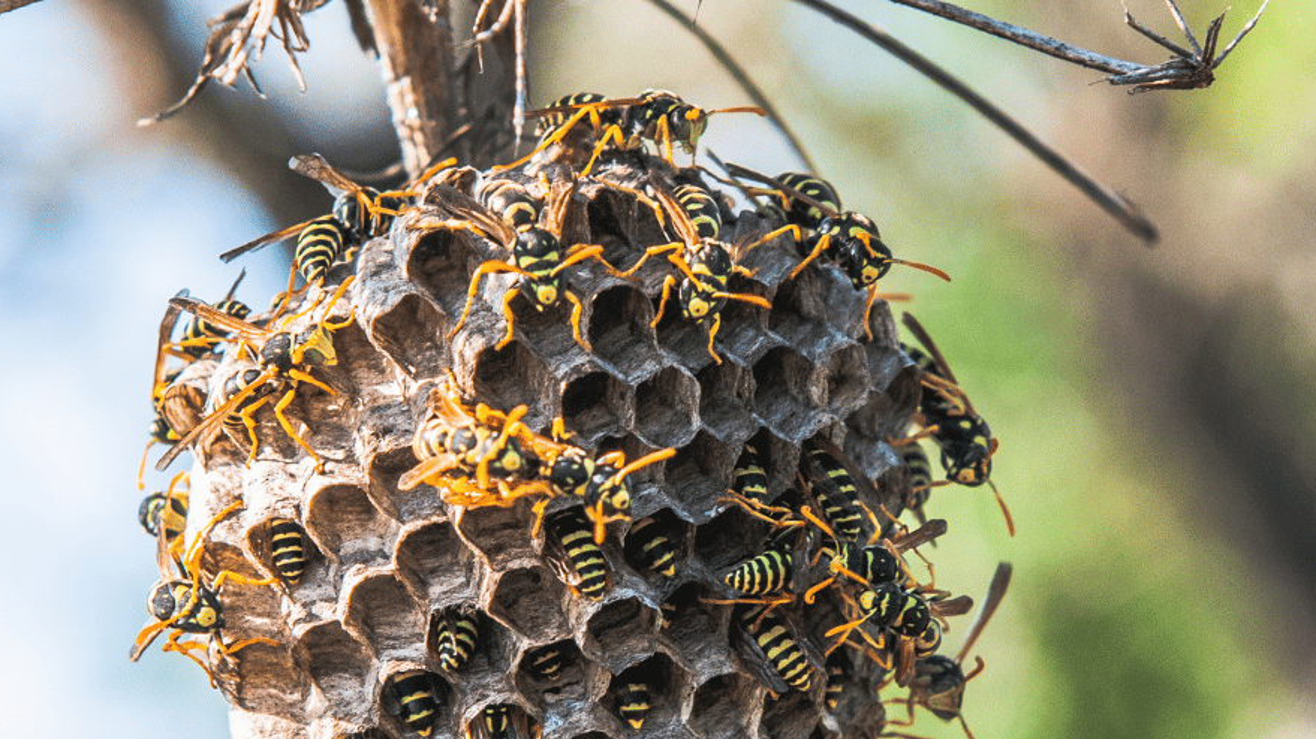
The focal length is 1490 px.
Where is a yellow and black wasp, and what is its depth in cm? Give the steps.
Position in the image: (626, 123)
Edge pixels: (530, 117), (764, 114)
Apparent size = √((764 - 530)² + (117 - 114)²) = 234 px
True size ≈ 1.8 cm
Distance from the camera = focal length · true size / apparent size = 1490 · 1.8 / 234 = 11.5 cm
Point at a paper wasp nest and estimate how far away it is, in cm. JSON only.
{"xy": [523, 597], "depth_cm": 11.2}
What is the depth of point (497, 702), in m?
0.11
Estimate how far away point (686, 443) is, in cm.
11.0
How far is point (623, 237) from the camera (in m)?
0.11
